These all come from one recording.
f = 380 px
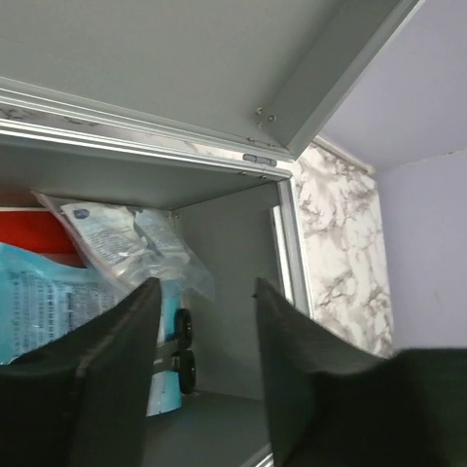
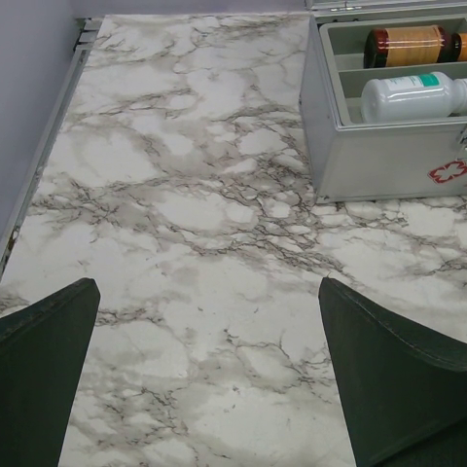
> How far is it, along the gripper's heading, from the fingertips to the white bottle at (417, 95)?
22.2 centimeters
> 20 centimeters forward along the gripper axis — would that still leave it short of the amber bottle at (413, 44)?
yep
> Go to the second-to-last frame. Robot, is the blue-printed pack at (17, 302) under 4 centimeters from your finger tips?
nope
